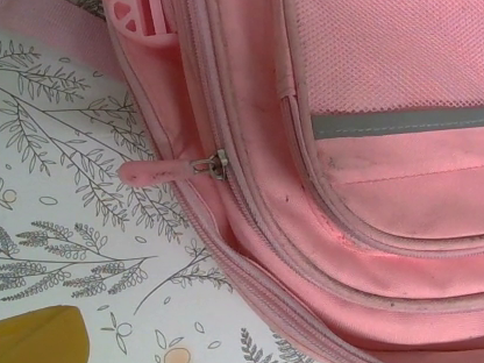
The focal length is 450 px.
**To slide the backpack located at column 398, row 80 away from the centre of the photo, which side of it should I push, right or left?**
left

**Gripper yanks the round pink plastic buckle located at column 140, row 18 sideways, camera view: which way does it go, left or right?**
right

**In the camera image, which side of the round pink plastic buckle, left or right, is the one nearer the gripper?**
right

